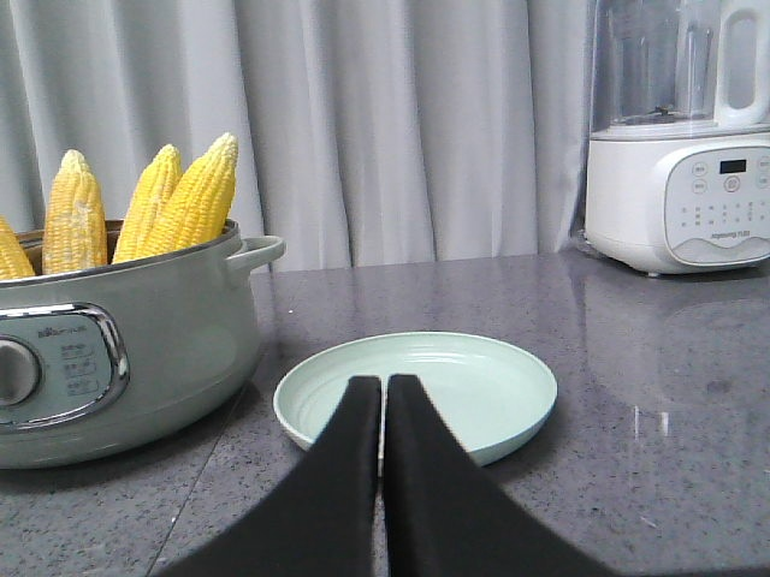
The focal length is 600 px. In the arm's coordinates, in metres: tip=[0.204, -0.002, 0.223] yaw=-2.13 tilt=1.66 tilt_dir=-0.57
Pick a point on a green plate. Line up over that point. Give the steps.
Green plate: pixel (481, 386)
Where the gripper would land: below the picture
Offset right in the picture ≈ 0.073 m
Offset up in the picture ≈ 0.305 m
Picture right, in the arm's axes = (cos(yaw), sin(yaw)) = (cos(-2.13), sin(-2.13)) = (-0.531, -0.848)
Picture up, in the arm's axes = (-sin(yaw), cos(yaw)) = (0.848, -0.531)
Move = offset right × picture right + offset up × picture up = 0.073 × (-0.531, -0.848) + 0.305 × (0.848, -0.531) = (0.220, -0.224) m
New position = tip + move = (0.204, -0.002) + (0.220, -0.224) = (0.424, -0.226) m
Distance to move = √(0.220² + (-0.224)²) = 0.314 m
Lined up already (within 0.02 m)? 0.314 ≥ 0.02, so no
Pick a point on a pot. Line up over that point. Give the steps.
Pot: pixel (120, 348)
Where the gripper would land: below the picture
Offset right in the picture ≈ -0.164 m
Offset up in the picture ≈ 0.241 m
Picture right, in the arm's axes = (cos(yaw), sin(yaw)) = (cos(-2.13), sin(-2.13)) = (-0.531, -0.848)
Picture up, in the arm's axes = (-sin(yaw), cos(yaw)) = (0.848, -0.531)
Move = offset right × picture right + offset up × picture up = -0.164 × (-0.531, -0.848) + 0.241 × (0.848, -0.531) = (0.291, 0.011) m
New position = tip + move = (0.204, -0.002) + (0.291, 0.011) = (0.495, 0.009) m
Distance to move = √(0.291² + 0.011²) = 0.291 m
Lined up already (within 0.02 m)? 0.291 ≥ 0.02, so no
